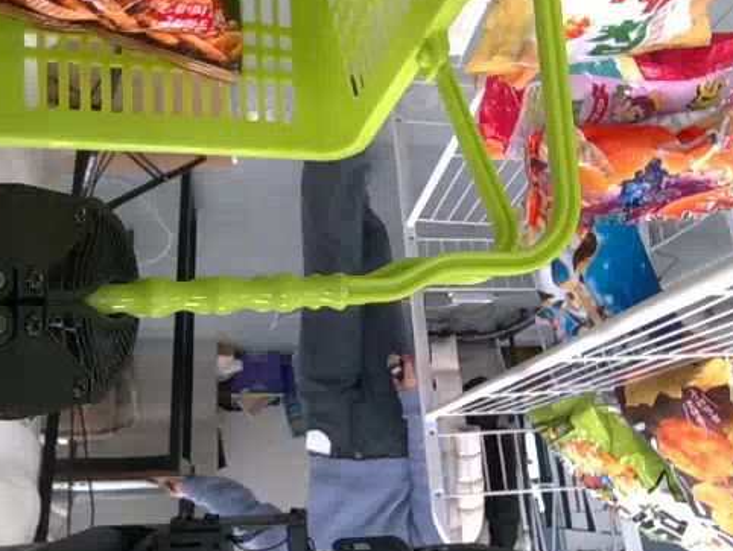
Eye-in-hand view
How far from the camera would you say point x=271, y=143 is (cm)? 36.8 centimeters
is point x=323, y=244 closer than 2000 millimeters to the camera yep
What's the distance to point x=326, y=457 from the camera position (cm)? 141.4 centimeters
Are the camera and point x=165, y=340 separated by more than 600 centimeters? nope
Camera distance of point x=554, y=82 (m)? 0.218 meters
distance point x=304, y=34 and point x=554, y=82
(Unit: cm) 22.2 centimeters
